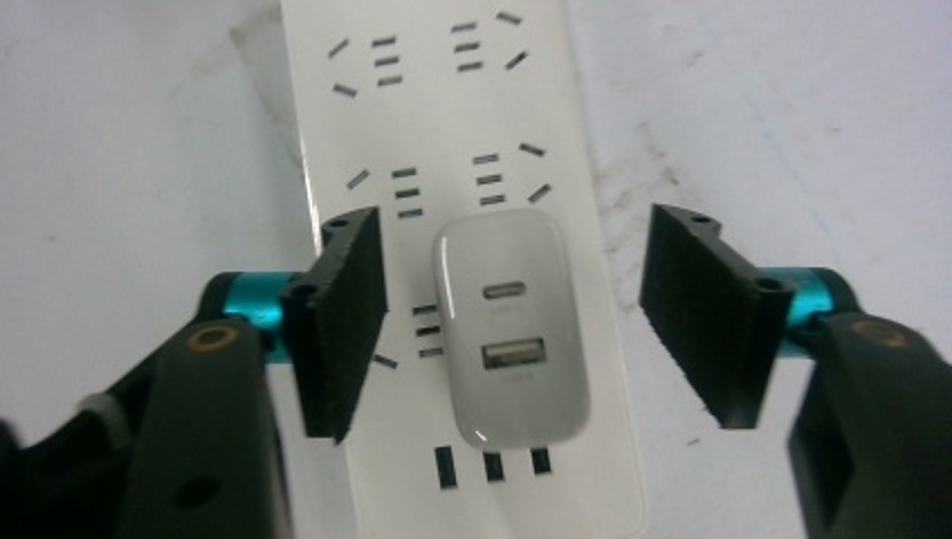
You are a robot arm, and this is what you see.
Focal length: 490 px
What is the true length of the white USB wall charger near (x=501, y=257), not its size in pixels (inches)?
2.5 inches.
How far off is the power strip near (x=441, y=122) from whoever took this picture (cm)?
14.1 centimetres.
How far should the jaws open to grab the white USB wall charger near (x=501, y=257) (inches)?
1.4 inches.
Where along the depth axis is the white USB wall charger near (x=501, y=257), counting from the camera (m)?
0.135 metres.
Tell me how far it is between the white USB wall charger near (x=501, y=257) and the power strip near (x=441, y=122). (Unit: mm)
43 millimetres.
